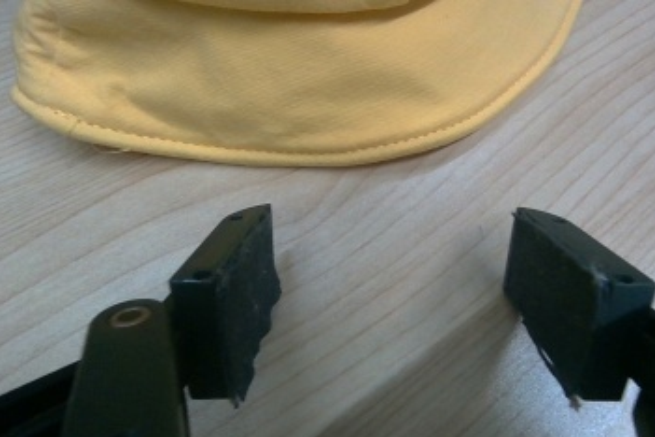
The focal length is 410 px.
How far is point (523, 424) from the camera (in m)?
0.094
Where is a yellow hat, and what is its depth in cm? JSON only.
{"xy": [232, 81], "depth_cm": 10.2}
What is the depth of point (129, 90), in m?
0.107
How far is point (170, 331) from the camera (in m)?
0.062
